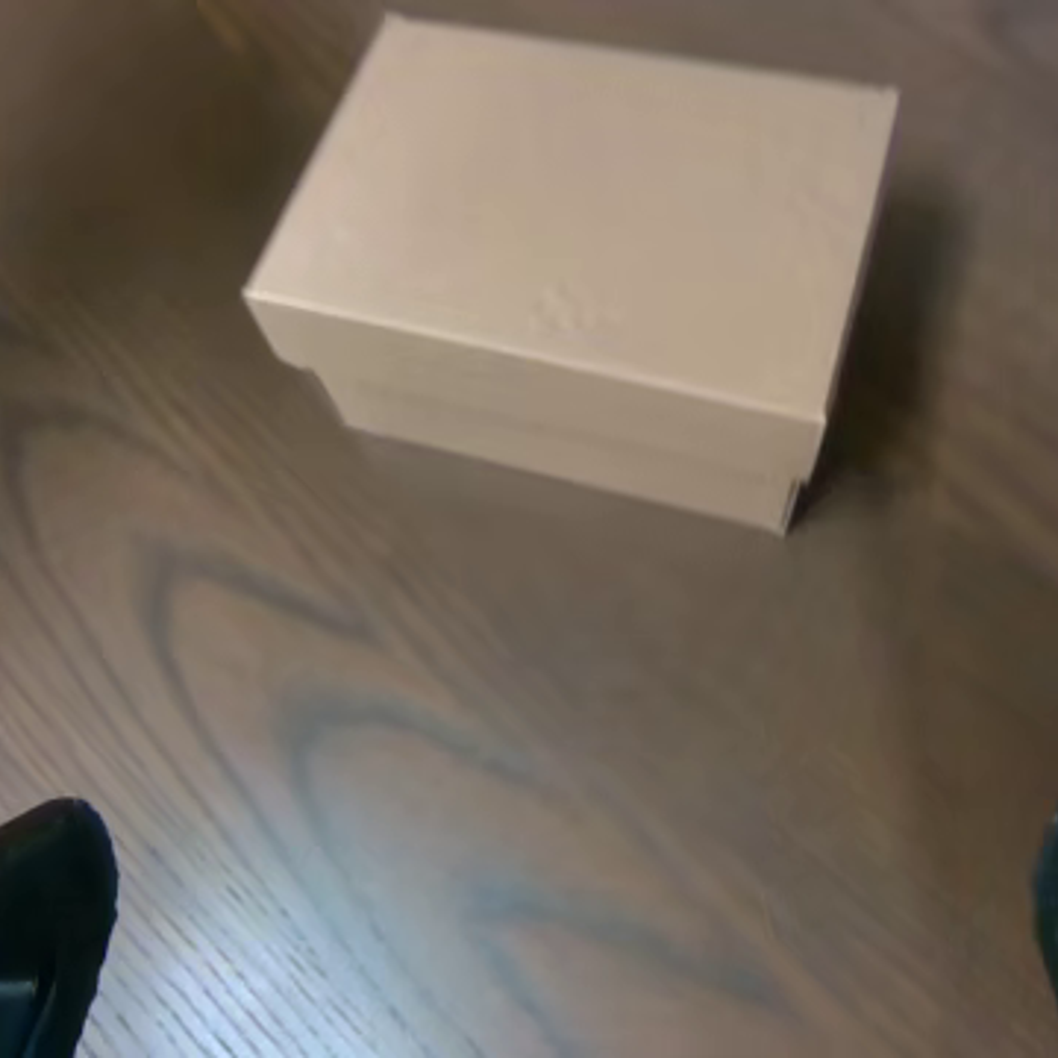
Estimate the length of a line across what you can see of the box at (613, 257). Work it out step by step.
Real size: about 19.2 cm
Edge pixels: (301, 184), (850, 314)
Apparent size = sqrt((850 - 301)^2 + (314 - 184)^2) = 564 px
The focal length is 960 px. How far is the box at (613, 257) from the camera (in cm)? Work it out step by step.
Depth = focal length * real size / apparent size = 960 * 19.2 / 564 = 32.7 cm
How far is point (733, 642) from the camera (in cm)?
36.5
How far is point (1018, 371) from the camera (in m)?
0.393
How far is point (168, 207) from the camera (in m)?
0.475
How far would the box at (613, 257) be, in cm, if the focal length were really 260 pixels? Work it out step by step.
Depth = focal length * real size / apparent size = 260 * 19.2 / 564 = 8.9 cm
